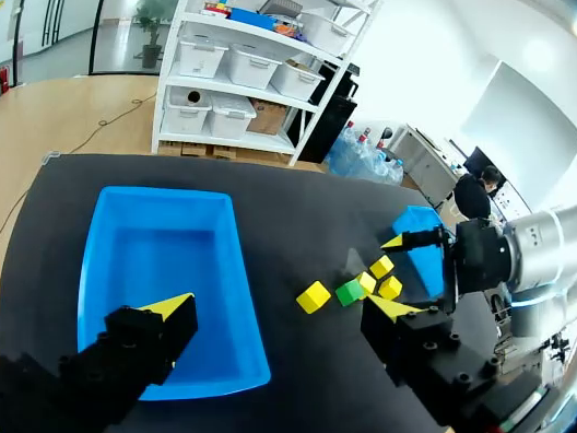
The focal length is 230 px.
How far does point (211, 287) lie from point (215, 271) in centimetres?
2.3

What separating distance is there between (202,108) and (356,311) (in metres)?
1.362

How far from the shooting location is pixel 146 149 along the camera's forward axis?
4.298ft

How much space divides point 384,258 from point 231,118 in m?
1.330

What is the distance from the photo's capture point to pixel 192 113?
124.8 centimetres

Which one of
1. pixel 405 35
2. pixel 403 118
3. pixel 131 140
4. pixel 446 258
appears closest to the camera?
pixel 446 258

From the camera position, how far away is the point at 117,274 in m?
0.216

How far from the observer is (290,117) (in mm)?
1889

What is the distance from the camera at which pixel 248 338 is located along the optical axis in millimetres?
198

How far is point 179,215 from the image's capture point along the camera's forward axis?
279mm

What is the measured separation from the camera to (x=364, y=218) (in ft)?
1.734

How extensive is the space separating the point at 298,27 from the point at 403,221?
4.730ft

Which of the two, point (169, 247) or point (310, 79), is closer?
point (169, 247)

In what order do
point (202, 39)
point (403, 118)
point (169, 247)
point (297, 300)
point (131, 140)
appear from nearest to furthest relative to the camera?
1. point (169, 247)
2. point (297, 300)
3. point (202, 39)
4. point (131, 140)
5. point (403, 118)

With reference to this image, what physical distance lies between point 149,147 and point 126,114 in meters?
0.531

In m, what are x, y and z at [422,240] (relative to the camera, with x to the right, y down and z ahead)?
(0.198, 0.035, 0.298)

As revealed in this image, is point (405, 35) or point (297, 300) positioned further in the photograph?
point (405, 35)

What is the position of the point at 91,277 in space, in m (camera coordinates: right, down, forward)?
(-0.192, 0.061, 0.157)

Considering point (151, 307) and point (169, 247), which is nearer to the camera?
point (151, 307)

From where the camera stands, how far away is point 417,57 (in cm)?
171.6

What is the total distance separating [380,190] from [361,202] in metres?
0.158

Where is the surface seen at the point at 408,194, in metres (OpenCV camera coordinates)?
(0.453, -0.083, 0.784)

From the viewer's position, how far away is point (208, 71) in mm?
1107
